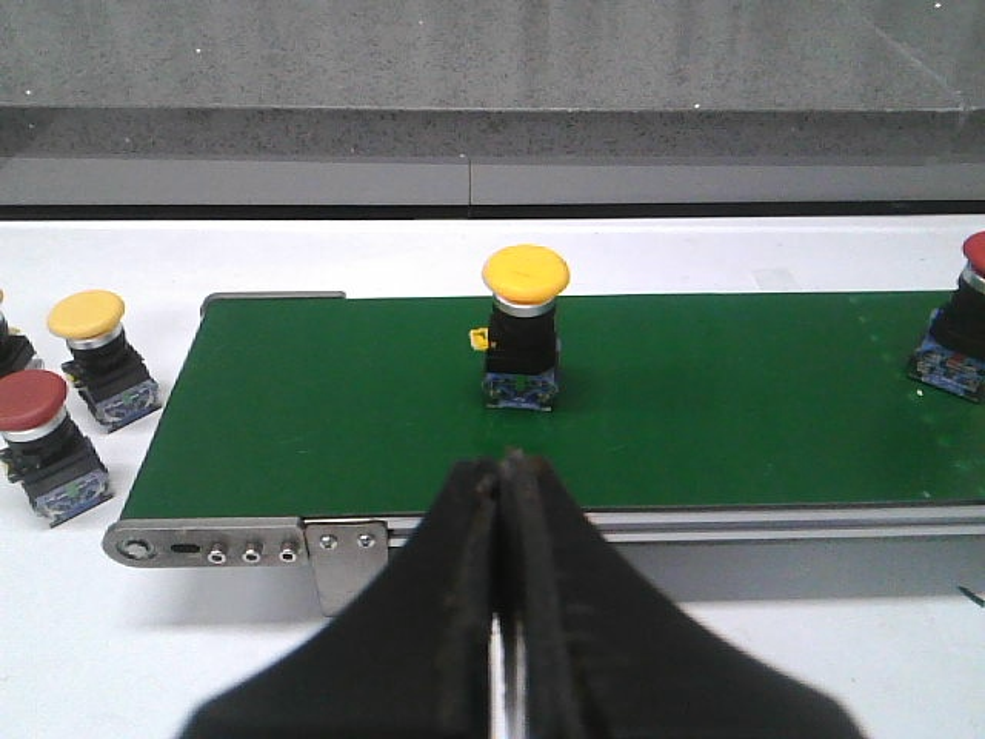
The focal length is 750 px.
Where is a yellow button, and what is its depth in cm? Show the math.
Location: (525, 273)
Edge pixels: (482, 274), (568, 274)
Size in the image = 568 - 482 = 86 px
Physical size ≈ 3.8 cm
Depth = focal length · physical size / size in the image = 750 · 3.8 / 86 = 33.1 cm
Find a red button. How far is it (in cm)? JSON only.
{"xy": [33, 393], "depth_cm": 35.7}
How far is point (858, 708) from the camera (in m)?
0.33
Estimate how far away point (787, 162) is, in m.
0.60
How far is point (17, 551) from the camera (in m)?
0.38
